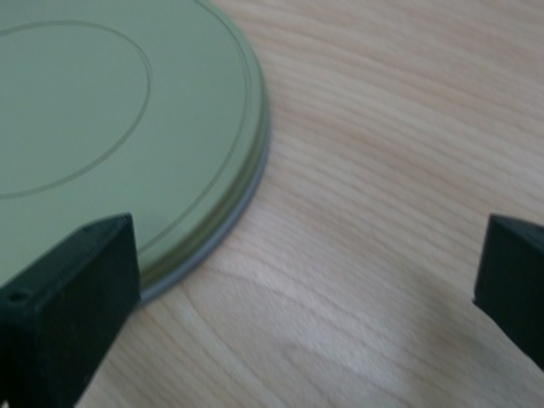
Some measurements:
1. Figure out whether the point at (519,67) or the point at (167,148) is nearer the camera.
The point at (167,148).
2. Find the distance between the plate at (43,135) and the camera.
104 mm.
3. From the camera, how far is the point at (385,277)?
111 mm.
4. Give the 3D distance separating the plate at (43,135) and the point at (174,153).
36 mm.
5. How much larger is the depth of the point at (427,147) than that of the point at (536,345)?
66 mm.
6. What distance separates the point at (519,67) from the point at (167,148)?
151 mm.
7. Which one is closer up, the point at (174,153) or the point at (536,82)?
The point at (174,153).
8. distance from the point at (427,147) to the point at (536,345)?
82 mm.
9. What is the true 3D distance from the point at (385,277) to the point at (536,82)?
113 mm.
